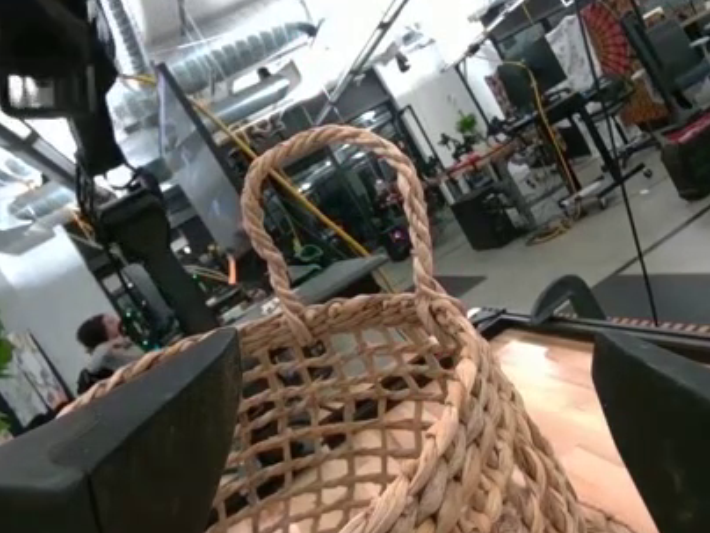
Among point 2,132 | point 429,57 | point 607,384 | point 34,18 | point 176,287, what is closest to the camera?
point 607,384

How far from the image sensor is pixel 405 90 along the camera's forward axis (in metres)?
5.34

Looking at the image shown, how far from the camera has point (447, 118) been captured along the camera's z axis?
538.2 cm

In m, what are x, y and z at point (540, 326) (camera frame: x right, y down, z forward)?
(0.239, 0.077, 0.727)

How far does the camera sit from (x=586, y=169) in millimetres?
5084

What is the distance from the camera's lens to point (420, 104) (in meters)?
5.36

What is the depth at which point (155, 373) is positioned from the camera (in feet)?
0.28

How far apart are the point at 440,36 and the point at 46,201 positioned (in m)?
3.81

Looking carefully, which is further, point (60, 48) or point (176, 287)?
point (176, 287)

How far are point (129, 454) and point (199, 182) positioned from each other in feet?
4.38

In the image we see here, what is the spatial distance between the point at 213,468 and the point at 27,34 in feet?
1.20

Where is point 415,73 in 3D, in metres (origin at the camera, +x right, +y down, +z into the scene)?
(0.576, -1.834, 5.320)

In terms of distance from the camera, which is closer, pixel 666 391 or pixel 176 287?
pixel 666 391

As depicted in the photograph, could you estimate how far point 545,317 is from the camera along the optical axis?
2.385 feet

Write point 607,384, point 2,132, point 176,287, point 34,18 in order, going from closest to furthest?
point 607,384, point 34,18, point 176,287, point 2,132

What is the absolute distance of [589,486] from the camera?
17.09 inches

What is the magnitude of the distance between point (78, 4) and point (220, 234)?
3.529 feet

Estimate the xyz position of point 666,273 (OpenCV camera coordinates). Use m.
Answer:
(1.608, 0.036, 2.868)

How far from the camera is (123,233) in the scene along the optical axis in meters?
0.71

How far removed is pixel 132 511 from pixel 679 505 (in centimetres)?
7.5

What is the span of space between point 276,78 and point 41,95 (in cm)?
529.9

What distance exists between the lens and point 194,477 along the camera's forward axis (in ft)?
0.28

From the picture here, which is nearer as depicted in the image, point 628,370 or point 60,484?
point 60,484
